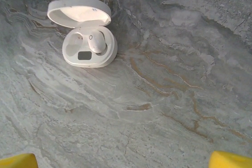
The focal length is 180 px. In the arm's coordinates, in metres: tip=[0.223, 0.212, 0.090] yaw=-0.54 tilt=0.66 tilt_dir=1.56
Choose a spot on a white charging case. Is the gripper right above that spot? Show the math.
White charging case: at (87, 59)
Spot straight below the gripper: (152, 141)
Gap right in the picture ≈ -0.055 m
Gap up in the picture ≈ 0.079 m
Picture right, in the arm's axes = (cos(yaw), sin(yaw)) = (cos(-0.54), sin(-0.54)) = (0.858, -0.514)
Picture up, in the arm's axes = (-sin(yaw), cos(yaw)) = (0.514, 0.858)
Move = gap right × picture right + gap up × picture up = -0.055 × (0.858, -0.514) + 0.079 × (0.514, 0.858) = (-0.007, 0.096) m
Goal = tip + move = (0.223, 0.212) + (-0.007, 0.096) = (0.216, 0.308) m
Length of the move = √((-0.007)² + 0.096²) = 0.096 m
Lined up (within 0.02 m)? 0.096 ≥ 0.02, so no
